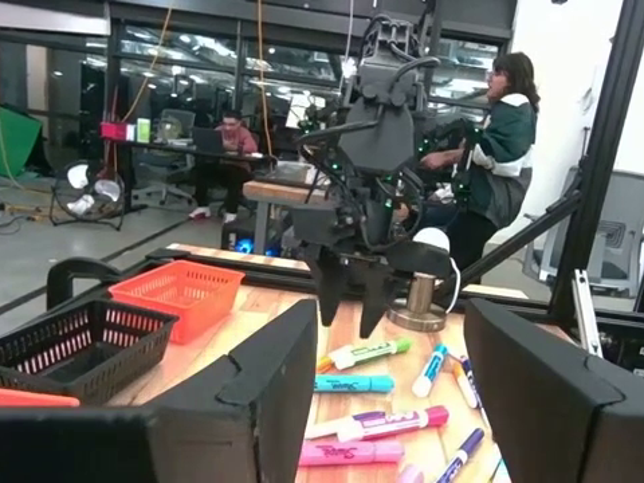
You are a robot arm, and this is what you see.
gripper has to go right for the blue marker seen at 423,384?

yes

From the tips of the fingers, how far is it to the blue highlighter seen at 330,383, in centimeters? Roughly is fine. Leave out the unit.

39

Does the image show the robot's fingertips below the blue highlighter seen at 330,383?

no

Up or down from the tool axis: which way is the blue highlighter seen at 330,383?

down

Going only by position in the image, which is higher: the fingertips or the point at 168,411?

the fingertips

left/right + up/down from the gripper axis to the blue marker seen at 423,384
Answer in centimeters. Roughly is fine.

7 right / 27 down

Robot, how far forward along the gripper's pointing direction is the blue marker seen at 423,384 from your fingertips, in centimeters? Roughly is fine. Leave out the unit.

32

